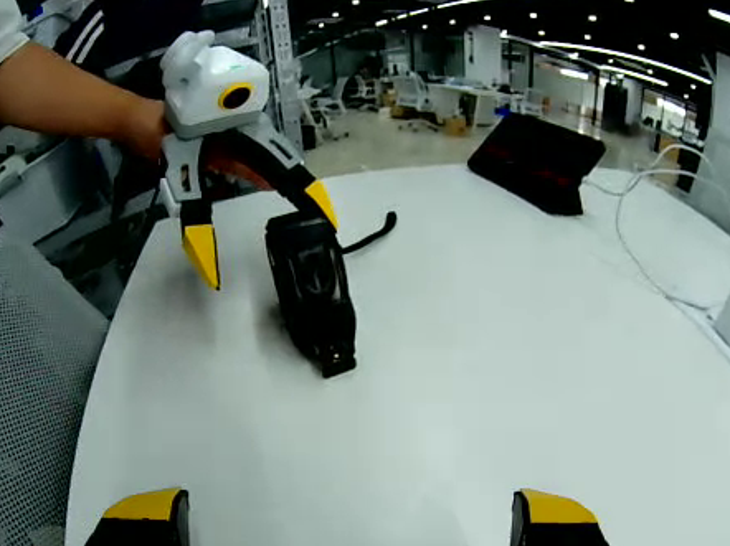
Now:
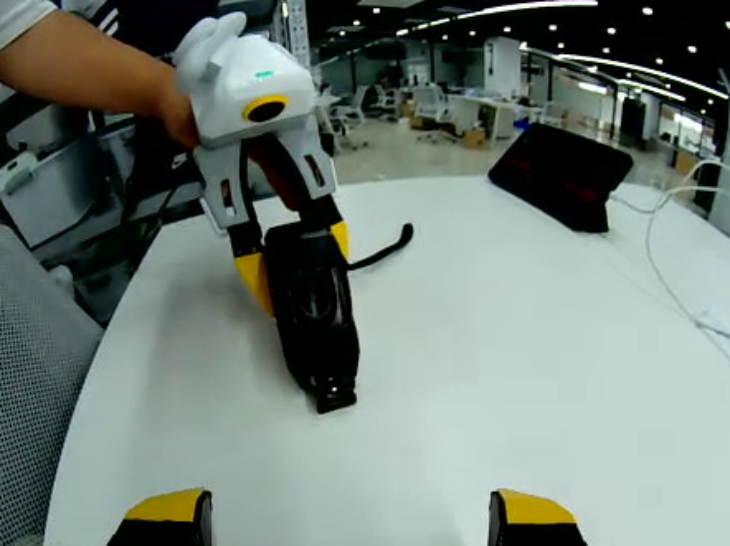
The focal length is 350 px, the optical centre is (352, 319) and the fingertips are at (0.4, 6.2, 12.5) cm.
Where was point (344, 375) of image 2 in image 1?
[344, 342]
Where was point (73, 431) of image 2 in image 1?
[88, 419]
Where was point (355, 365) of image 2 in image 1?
[353, 333]
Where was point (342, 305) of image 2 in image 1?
[340, 282]
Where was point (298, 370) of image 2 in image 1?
[301, 342]
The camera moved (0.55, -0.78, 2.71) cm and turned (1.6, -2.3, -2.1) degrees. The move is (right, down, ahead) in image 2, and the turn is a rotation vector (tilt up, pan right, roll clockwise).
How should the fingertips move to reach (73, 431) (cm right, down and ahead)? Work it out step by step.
In image 1: (88, 419)
Lens distortion: too large to triangulate
Estimated depth ≈ 18.8 cm
Right of the camera ≈ -20.7 cm
Down from the camera ≈ 8.3 cm
From the fingertips = (right, down, depth) - fingertips = (-20.7, 8.3, 18.8) - (0.4, 6.2, 12.5) = (-21.1, 2.1, 6.3) cm
Between the fingers? no
